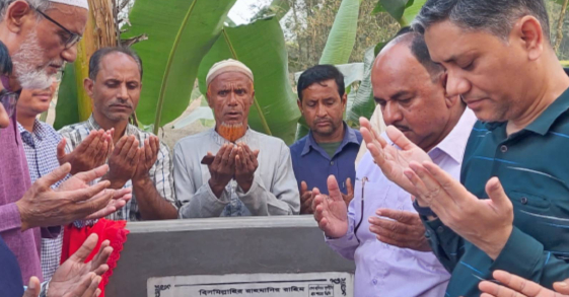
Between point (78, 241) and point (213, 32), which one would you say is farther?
point (213, 32)

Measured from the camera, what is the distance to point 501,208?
80.5 inches

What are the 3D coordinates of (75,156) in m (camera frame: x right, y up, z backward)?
(-0.85, -0.03, -3.44)

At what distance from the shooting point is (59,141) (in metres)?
3.98

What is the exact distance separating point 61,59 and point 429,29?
5.51 ft

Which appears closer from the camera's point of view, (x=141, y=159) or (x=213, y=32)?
(x=141, y=159)

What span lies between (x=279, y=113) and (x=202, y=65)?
0.78 meters

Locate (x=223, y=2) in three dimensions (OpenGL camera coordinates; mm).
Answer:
(-383, 913, -5334)

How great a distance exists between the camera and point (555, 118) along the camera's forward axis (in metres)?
2.21

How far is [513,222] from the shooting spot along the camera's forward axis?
2251mm

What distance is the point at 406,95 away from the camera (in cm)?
302

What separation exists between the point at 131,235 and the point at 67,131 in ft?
2.21

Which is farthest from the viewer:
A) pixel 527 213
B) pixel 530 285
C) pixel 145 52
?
pixel 145 52

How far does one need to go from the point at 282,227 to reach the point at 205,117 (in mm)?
3988

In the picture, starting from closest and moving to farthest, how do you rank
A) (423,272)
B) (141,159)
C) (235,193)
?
(423,272) → (141,159) → (235,193)

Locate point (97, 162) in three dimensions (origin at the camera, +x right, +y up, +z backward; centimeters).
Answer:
(-77, -6, -347)

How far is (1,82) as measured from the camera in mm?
2543

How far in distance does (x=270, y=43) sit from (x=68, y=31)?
2562mm

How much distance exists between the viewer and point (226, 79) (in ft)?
16.1

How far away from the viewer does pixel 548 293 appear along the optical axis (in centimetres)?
190

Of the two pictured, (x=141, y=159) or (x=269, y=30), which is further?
(x=269, y=30)

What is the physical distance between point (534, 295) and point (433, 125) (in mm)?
1244

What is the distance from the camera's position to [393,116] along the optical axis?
308 cm
